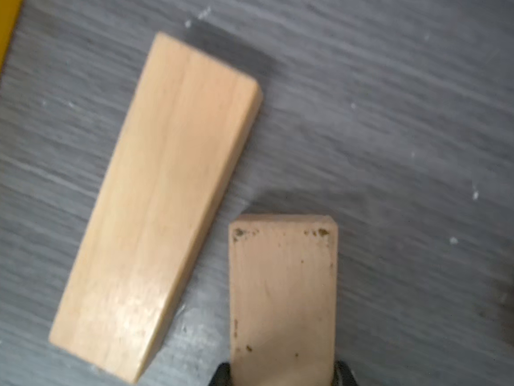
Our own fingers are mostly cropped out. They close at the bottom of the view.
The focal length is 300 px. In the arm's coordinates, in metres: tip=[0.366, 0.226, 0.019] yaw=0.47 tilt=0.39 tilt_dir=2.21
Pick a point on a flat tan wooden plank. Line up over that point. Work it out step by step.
Flat tan wooden plank: pixel (282, 307)
Where the gripper would land: (289, 376)
Gap right in the picture ≈ -0.001 m
Gap up in the picture ≈ 0.025 m
Picture right, in the arm's axes = (cos(yaw), sin(yaw)) = (cos(0.47), sin(0.47)) = (0.892, 0.453)
Picture up, in the arm's axes = (-sin(yaw), cos(yaw)) = (-0.453, 0.892)
Move = gap right × picture right + gap up × picture up = -0.001 × (0.892, 0.453) + 0.025 × (-0.453, 0.892) = (-0.012, 0.022) m
New position = tip + move = (0.366, 0.226) + (-0.012, 0.022) = (0.354, 0.248) m
Distance to move = √((-0.012)² + 0.022²) = 0.025 m
Already lined up (within 0.02 m)? 0.025 ≥ 0.02, so no
